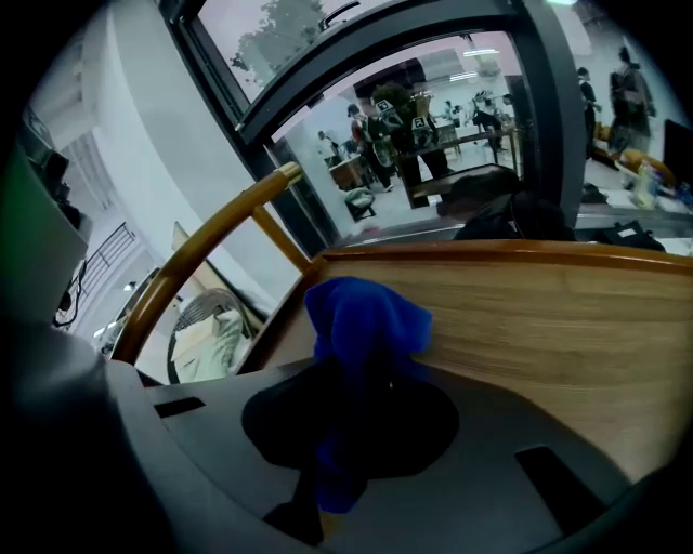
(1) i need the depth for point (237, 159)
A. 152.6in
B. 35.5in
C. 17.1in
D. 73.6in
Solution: C
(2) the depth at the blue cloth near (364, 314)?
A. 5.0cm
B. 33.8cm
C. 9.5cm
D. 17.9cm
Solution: C
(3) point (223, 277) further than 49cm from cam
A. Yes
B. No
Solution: A
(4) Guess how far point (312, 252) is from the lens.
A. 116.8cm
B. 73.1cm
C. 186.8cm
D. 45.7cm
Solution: B
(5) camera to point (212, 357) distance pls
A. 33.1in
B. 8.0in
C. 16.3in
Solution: C
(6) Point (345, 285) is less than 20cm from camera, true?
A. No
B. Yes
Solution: B
